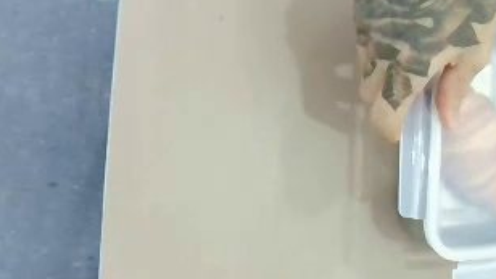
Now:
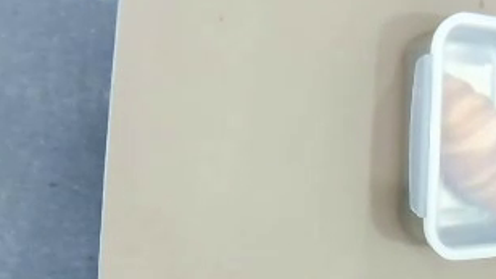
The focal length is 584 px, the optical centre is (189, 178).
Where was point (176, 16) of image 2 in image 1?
[176, 18]
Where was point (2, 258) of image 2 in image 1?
[2, 258]
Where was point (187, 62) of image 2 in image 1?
[187, 63]
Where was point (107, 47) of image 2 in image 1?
[107, 47]
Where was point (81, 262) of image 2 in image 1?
[81, 262]
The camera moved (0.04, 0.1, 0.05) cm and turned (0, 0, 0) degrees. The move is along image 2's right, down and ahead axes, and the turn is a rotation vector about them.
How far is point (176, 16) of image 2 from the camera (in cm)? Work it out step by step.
In image 1: (176, 18)
Lens distortion: small
Corrected for the turn = (176, 18) rotated by (0, 0, 0) degrees = (176, 18)
Shift in y = 18 - 16 = 2 px, too small to triangulate
Estimated depth ~ 42.0 cm
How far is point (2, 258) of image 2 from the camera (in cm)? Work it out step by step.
In image 1: (2, 258)
Lens distortion: too large to triangulate
Estimated depth ~ 132.1 cm
